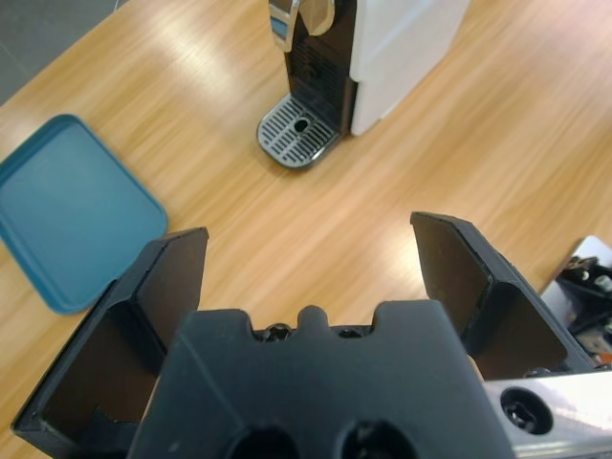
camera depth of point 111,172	363 mm
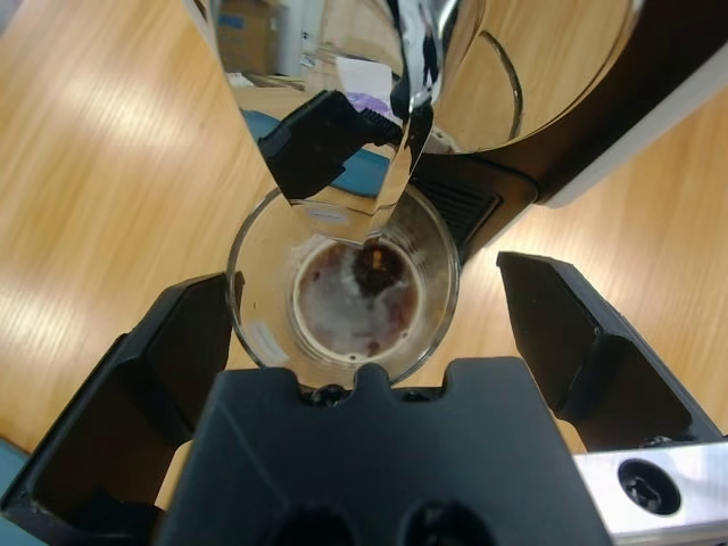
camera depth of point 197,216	224 mm
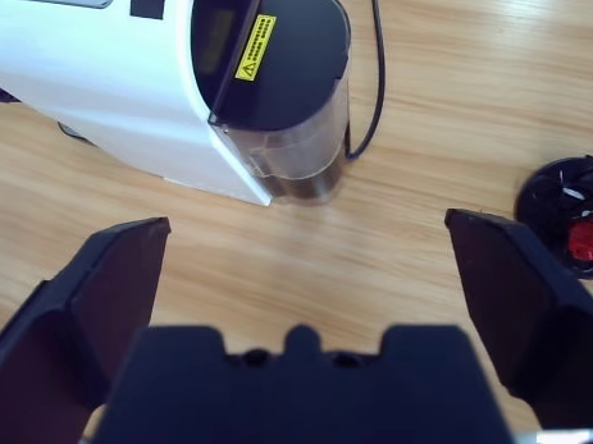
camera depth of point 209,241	392 mm
